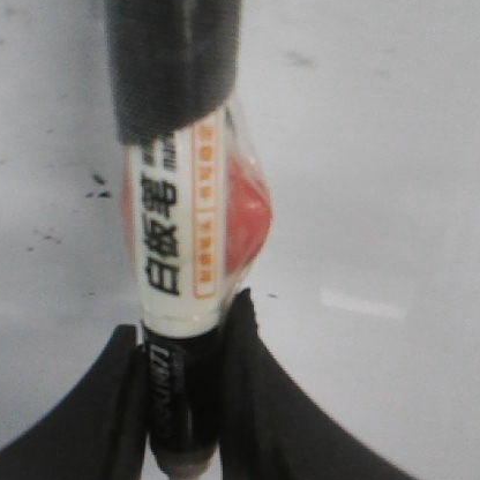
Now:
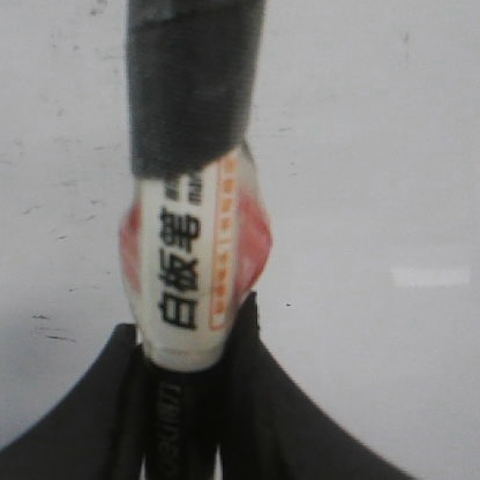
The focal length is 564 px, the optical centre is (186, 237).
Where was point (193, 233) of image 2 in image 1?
moved
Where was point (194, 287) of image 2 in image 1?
moved
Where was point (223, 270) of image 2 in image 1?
moved
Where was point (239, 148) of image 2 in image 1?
moved
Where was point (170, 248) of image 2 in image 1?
moved
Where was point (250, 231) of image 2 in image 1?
moved
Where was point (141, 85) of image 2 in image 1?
on the gripper
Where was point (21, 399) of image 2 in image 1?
out of view
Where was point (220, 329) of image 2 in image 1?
moved
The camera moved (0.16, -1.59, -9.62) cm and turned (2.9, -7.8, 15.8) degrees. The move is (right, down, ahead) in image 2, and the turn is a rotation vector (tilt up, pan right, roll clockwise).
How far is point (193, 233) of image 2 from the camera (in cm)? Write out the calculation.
Same point in image 1: it moved, so can't triangulate
Depth by eye: about 8.7 cm
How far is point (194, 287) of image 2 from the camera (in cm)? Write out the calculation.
Same point in image 1: it moved, so can't triangulate
Depth by eye: about 9.2 cm
